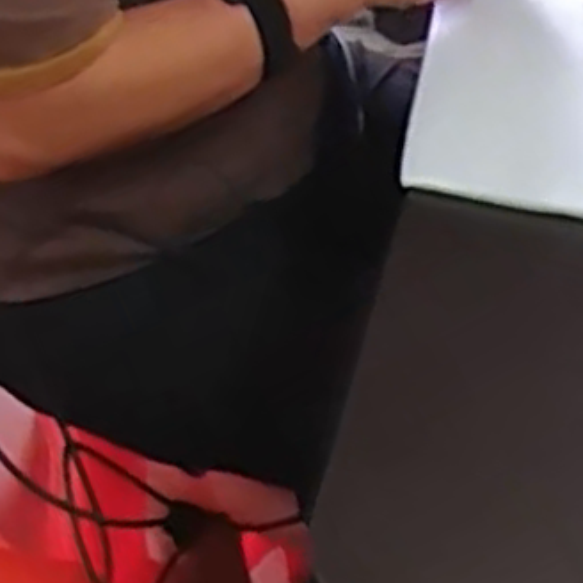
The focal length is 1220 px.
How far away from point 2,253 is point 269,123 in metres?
0.210

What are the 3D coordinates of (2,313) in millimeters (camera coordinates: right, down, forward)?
(-193, 15, 806)

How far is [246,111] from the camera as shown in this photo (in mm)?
832

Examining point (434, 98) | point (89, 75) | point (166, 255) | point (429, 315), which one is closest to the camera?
point (429, 315)

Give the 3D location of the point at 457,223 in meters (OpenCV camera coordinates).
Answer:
(0.084, -0.035, 0.629)

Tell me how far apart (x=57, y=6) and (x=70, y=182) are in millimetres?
170

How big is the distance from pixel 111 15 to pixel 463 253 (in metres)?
0.226

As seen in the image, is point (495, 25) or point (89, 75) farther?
point (495, 25)

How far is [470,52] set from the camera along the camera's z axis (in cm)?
75.9

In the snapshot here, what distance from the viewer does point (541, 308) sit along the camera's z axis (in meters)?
0.602

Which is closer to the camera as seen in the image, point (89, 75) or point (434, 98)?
point (89, 75)

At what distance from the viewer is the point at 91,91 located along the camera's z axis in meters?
0.652

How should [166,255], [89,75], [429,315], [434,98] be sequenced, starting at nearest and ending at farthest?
[429,315] < [89,75] < [434,98] < [166,255]

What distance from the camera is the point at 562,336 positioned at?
60.2 cm

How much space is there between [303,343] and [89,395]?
15.3cm

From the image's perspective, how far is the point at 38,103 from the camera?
641 millimetres

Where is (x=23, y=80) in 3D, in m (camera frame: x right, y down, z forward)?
(-0.142, -0.111, 0.630)

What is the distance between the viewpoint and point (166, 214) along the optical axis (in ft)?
2.607

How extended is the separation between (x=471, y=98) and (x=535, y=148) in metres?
0.054

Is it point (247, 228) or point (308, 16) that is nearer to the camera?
point (308, 16)

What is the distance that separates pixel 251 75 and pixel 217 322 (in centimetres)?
20.9

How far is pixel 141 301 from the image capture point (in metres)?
0.827

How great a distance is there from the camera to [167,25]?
0.666 meters
